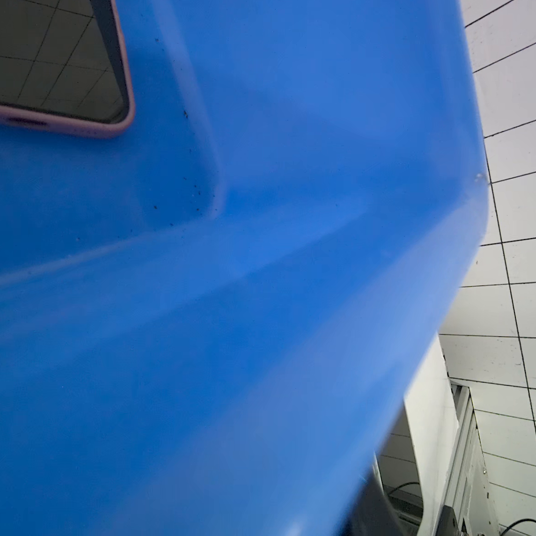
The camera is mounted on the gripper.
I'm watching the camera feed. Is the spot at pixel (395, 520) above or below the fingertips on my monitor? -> Below.
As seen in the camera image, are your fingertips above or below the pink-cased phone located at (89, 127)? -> Below.
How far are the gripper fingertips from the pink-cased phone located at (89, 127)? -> Approximately 12.3cm.
